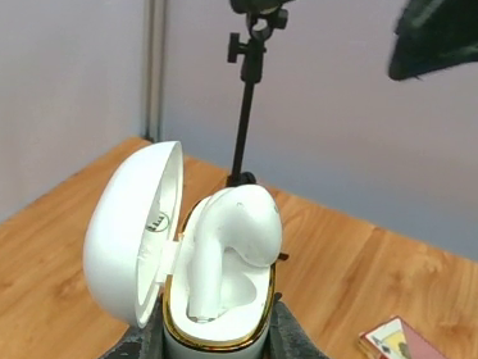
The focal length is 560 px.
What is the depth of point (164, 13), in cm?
87.3
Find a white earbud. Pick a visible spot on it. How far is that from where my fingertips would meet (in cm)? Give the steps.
Where the fingertips would meet: at (218, 310), depth ≈ 14.9 cm
White earbud: at (239, 226), depth ≈ 11.2 cm
Ahead = object depth - fingertip depth = 11.2 - 14.9 = -3.7 cm
Right of the fingertips ≈ 0.4 cm
Down from the fingertips ≈ -2.1 cm
Distance = √(ahead² + right² + down²) = √((-3.7)² + 0.4² + (-2.1)²) = 4.3 cm
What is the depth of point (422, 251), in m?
0.808
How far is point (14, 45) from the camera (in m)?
0.657
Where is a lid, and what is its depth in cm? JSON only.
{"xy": [136, 213], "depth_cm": 10.8}
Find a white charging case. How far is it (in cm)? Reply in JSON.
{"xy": [136, 253], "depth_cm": 10.3}
